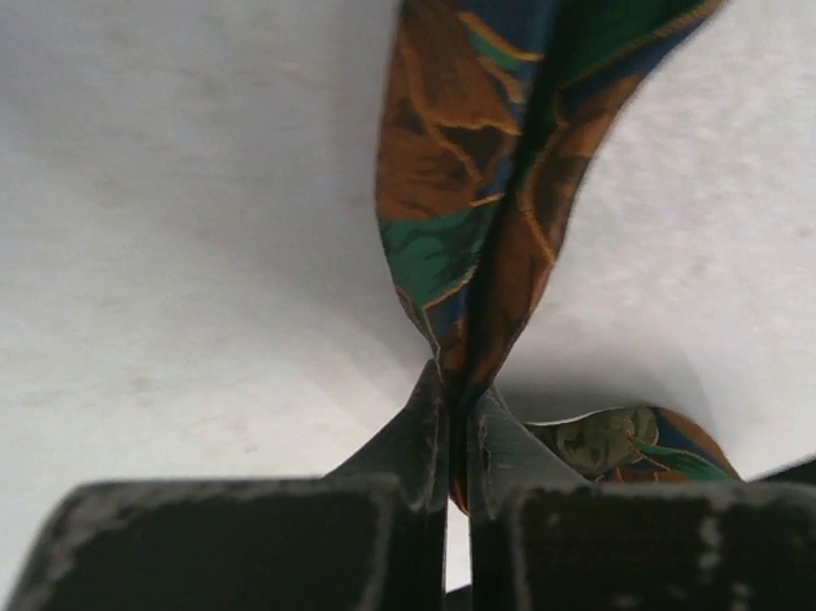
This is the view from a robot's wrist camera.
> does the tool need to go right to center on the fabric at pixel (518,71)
Yes.
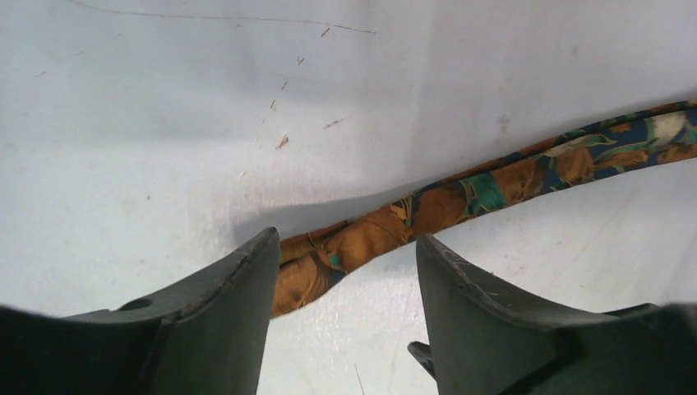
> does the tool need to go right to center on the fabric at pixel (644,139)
Yes.
